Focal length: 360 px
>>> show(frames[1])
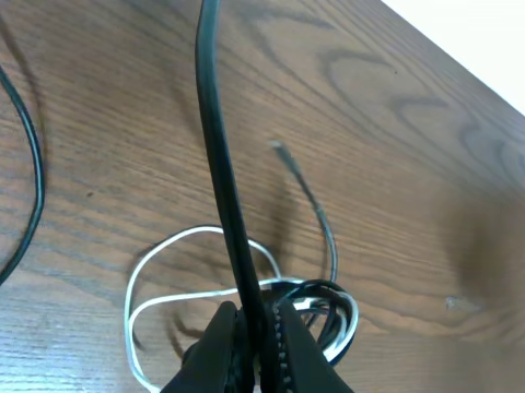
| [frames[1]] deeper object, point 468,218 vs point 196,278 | point 468,218 |
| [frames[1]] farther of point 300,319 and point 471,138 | point 471,138 |
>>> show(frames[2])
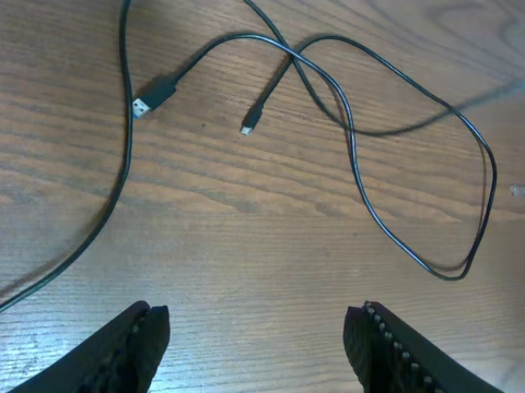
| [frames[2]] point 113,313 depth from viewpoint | 258 millimeters |
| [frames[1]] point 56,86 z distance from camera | 223 millimeters |
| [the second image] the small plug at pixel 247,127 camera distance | 308 millimeters |
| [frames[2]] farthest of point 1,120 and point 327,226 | point 327,226 |
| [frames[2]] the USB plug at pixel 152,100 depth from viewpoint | 272 millimeters |
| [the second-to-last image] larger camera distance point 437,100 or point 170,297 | point 437,100 |
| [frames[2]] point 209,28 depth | 302 millimeters |
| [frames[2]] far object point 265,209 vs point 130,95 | point 265,209 |
